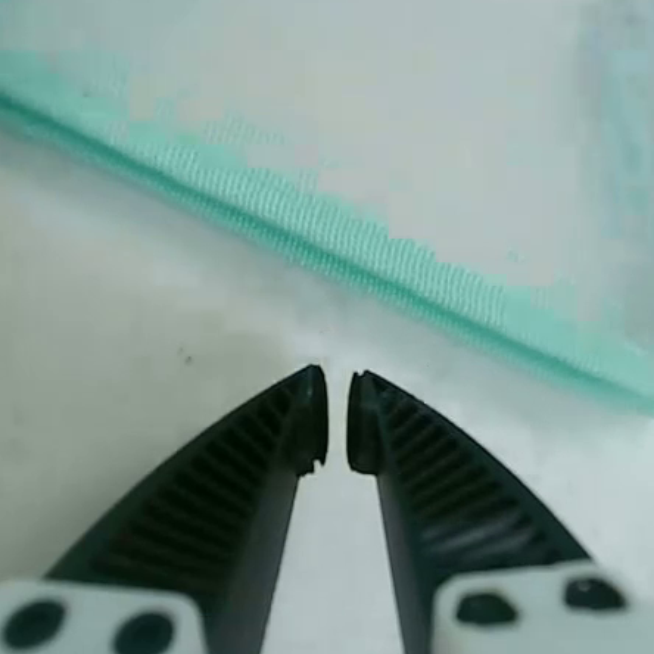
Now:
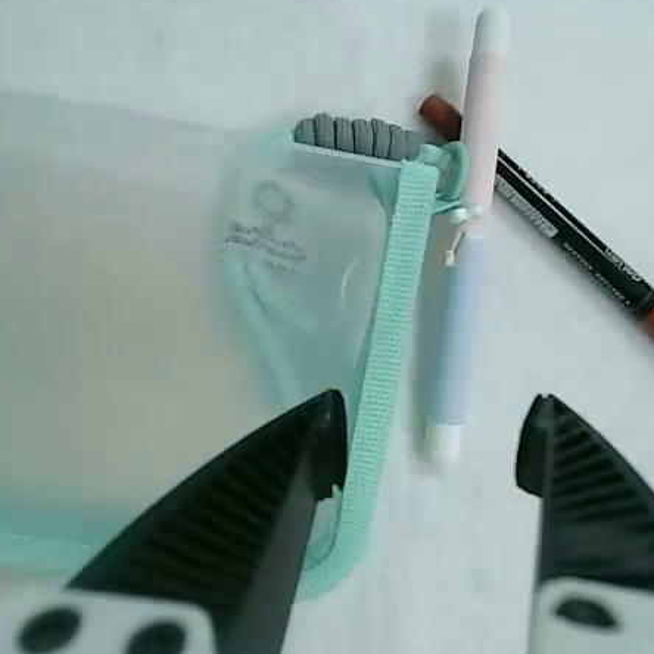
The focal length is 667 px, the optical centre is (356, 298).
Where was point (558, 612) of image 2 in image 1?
on the gripper
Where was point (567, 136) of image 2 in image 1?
out of view
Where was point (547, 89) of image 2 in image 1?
out of view
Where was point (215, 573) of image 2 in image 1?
on the gripper
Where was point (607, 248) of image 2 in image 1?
out of view
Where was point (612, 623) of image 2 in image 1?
on the gripper
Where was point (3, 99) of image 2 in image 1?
out of view
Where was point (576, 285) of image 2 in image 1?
out of view
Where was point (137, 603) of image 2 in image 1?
on the gripper
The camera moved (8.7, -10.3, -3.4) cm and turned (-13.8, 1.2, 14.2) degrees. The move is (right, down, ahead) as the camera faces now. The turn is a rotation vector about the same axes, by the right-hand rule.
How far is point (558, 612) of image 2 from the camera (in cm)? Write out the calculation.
In image 1: it moves with the camera, so can't triangulate
Depth: about 7.5 cm
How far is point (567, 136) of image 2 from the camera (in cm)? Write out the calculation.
In image 1: out of view, so can't triangulate
Depth: about 22.7 cm
